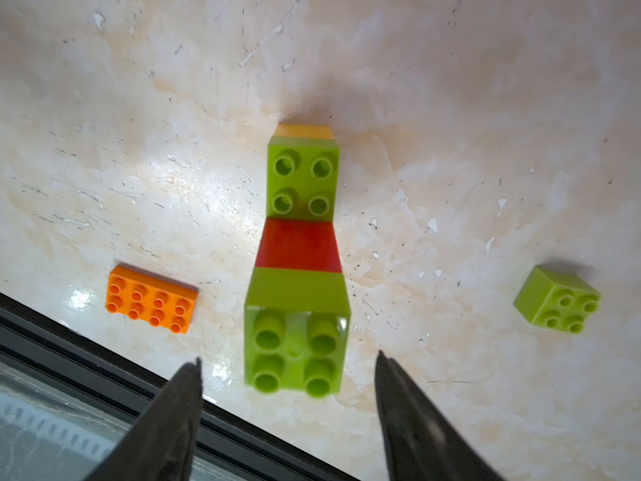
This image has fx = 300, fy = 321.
[request] pointing at the top lime green square brick at (296, 348): required horizontal and vertical move
[reply] 0.2 centimetres to the right and 1.2 centimetres up in the gripper frame.
[request] Approach-axis distance from fingertips to the small lime green square brick at (557, 299), please.
[reply] Around 8.5 centimetres forward.
[request] Lateral offset direction of the small lime green square brick at (557, 299) relative to the TCP: left or right?
[reply] Pretty sure it's right.
